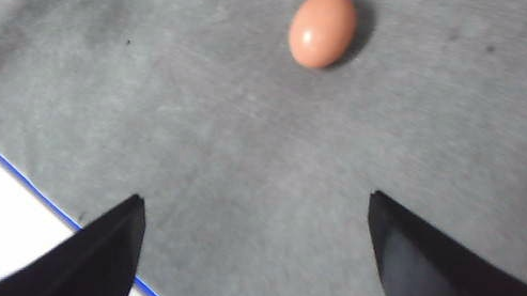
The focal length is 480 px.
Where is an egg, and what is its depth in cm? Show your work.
Pixel: (325, 21)
Edge pixels: (296, 13), (349, 45)
Apparent size = √((349 - 296)² + (45 - 13)²) = 62 px
Real size ≈ 4.3 cm
Distance from the camera = focal length × real size / apparent size = 480 × 4.3 / 62 = 33.3 cm
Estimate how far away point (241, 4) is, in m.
0.410
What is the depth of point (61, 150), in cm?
43.0
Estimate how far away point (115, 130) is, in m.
0.414
